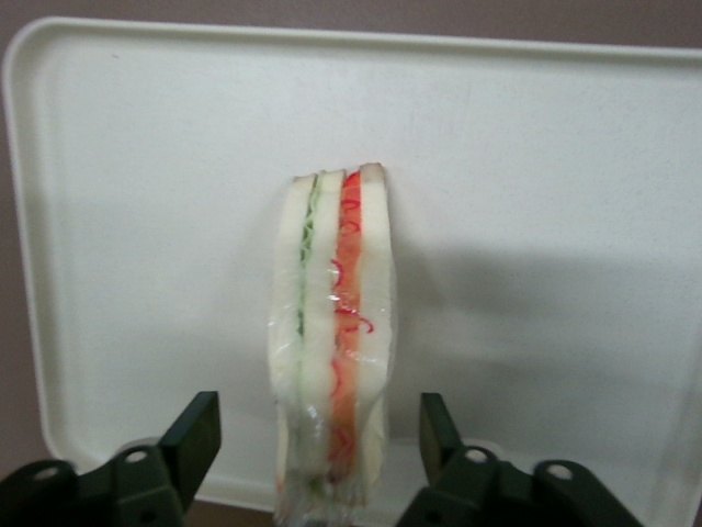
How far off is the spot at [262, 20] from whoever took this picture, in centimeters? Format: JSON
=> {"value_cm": 20.6}
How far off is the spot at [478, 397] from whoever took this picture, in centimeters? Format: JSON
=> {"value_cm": 23.5}
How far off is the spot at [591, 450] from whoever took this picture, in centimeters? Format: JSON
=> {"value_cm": 23.4}
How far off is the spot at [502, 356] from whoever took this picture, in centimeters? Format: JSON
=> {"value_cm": 22.8}
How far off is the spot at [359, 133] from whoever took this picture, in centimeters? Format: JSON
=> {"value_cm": 21.1}
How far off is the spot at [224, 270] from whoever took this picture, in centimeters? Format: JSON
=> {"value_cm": 23.7}
